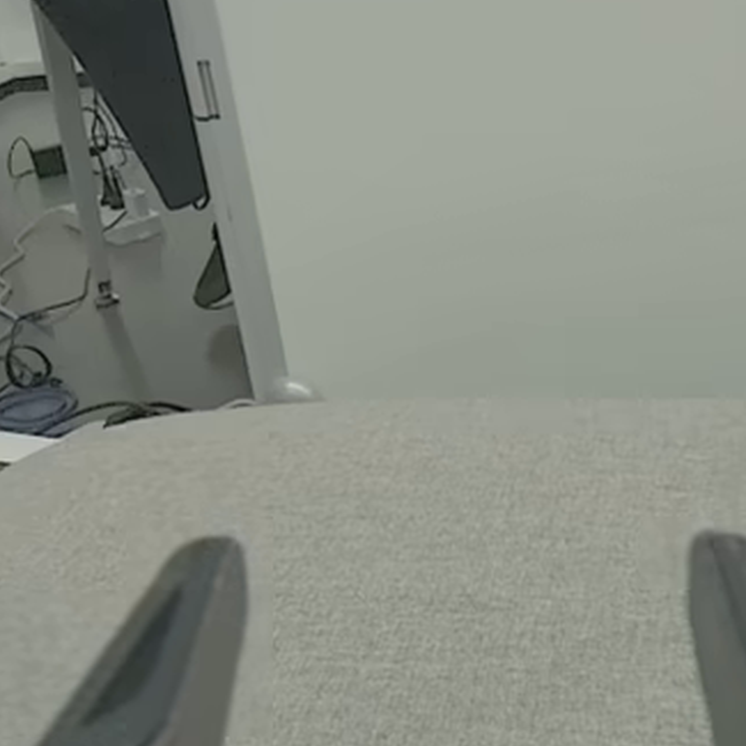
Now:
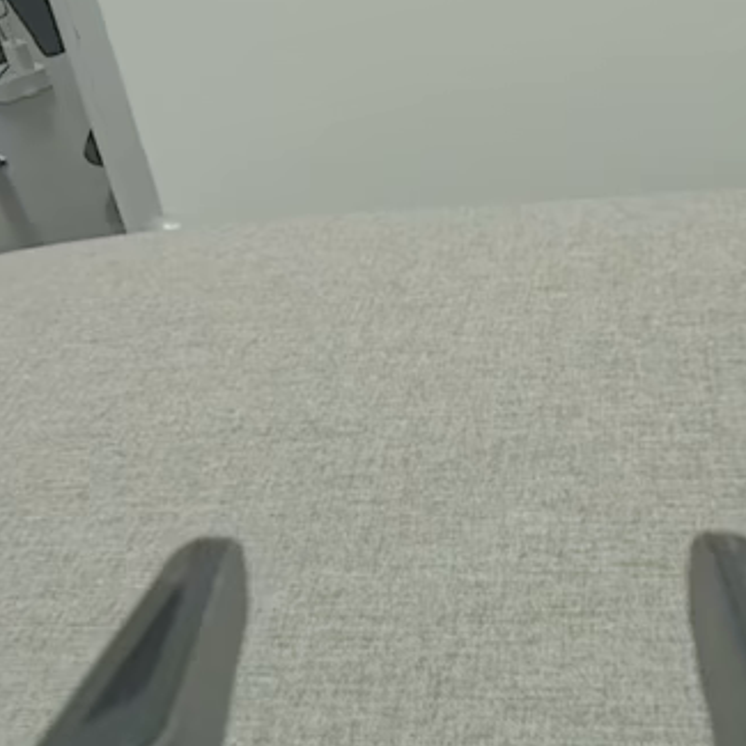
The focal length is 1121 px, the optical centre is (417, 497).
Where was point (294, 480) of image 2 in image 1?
[456, 647]
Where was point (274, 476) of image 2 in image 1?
[438, 641]
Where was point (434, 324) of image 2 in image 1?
[569, 514]
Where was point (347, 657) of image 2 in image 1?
out of view
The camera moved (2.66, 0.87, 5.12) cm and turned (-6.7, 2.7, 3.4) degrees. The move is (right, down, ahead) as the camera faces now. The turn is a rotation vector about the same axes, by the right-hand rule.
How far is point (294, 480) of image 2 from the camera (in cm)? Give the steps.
Match in image 1: (456, 647)
Lens distortion: small
Corrected for the turn = (456, 647) rotated by (6.7, -2.7, -3.4) degrees = (408, 514)
Parallax in x = 408 - 294 = 114 px
Pixels from centre = 408 - 417 = -9 px
Depth = (focal length * move right - pixels from centre * move ahead) / parallax = (1121 * 2.66 - (-9) * 5.12) / 114 = (2981.86 - (-46.08)) / 114 = 3027.94 / 114 = 26.6 cm
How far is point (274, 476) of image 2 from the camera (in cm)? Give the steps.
Match in image 1: (438, 641)
Lens distortion: small
Corrected for the turn = (438, 641) rotated by (6.7, -2.7, -3.4) degrees = (390, 509)
Parallax in x = 390 - 274 = 116 px
Pixels from centre = 390 - 417 = -27 px
Depth = (focal length * move right - pixels from centre * move ahead) / parallax = (1121 * 2.66 - (-27) * 5.12) / 116 = (2981.86 - (-138.24)) / 116 = 3120.1 / 116 = 26.9 cm
